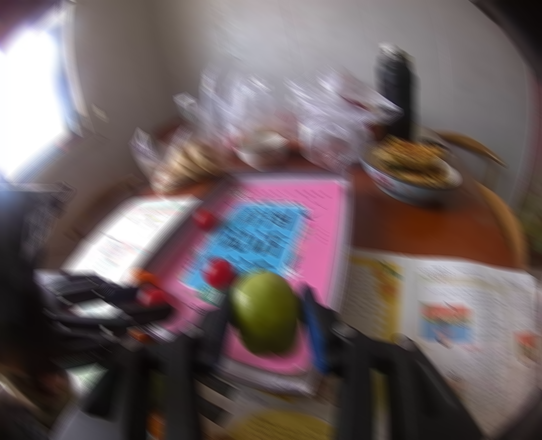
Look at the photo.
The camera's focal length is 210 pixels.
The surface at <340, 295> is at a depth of six inches.
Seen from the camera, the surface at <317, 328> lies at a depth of three inches.
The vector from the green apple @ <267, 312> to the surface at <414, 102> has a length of twenty-three inches.
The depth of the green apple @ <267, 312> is four inches.
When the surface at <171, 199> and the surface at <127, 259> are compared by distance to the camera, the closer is the surface at <127, 259>.
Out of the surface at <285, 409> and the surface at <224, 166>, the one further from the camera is the surface at <224, 166>.
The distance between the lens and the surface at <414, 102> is thirteen inches.
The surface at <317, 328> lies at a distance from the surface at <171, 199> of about eighteen inches.
